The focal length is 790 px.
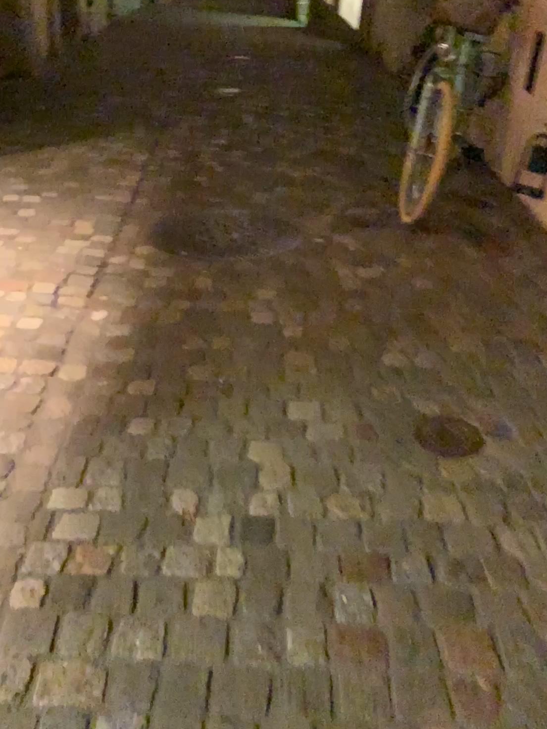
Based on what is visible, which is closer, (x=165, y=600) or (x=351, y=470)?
(x=165, y=600)

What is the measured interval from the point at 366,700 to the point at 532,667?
34cm

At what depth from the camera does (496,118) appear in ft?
14.0

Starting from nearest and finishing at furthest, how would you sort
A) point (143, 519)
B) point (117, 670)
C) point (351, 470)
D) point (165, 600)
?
1. point (117, 670)
2. point (165, 600)
3. point (143, 519)
4. point (351, 470)

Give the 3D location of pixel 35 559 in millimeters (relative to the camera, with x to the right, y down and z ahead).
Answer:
(-511, 419, 1706)

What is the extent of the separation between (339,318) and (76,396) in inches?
38.8

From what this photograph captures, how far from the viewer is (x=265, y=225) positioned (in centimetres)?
366

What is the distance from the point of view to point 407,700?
4.73 feet

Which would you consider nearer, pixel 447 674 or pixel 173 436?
pixel 447 674

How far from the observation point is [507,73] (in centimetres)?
416

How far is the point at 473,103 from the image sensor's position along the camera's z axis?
4269 millimetres

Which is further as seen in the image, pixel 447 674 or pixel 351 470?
pixel 351 470

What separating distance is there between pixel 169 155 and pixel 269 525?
10.9 feet

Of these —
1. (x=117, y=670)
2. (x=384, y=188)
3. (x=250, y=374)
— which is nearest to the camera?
(x=117, y=670)

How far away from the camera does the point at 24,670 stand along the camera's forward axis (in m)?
1.46

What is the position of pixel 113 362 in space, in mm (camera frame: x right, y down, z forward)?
(-501, -5, 2470)

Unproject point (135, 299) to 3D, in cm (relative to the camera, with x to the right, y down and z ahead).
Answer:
(-50, -24, 288)

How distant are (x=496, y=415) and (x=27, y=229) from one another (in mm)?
2214

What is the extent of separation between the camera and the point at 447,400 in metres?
2.34

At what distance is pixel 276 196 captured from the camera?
4.07m

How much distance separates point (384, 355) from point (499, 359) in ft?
1.22

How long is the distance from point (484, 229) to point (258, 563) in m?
2.45

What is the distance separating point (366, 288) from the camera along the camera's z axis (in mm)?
3032
